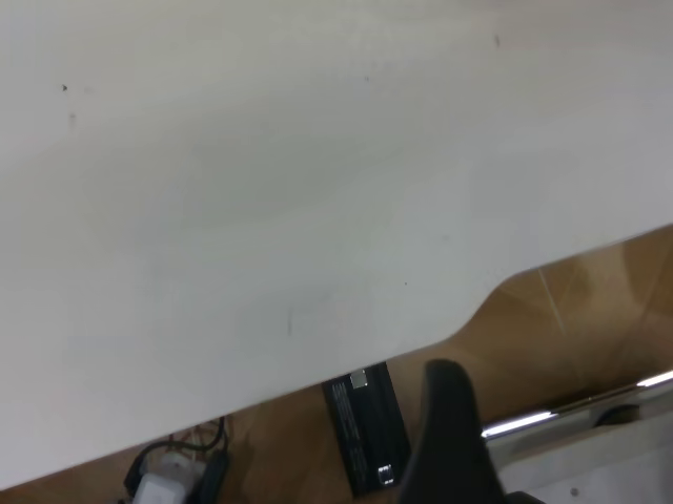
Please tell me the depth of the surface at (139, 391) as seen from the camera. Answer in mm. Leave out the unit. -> 389
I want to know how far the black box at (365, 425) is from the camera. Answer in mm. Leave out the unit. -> 1014
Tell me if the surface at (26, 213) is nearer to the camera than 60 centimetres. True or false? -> true
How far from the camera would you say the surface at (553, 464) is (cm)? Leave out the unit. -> 65.6
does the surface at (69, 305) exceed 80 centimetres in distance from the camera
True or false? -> false
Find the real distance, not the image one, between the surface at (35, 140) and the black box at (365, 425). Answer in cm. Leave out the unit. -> 72.9
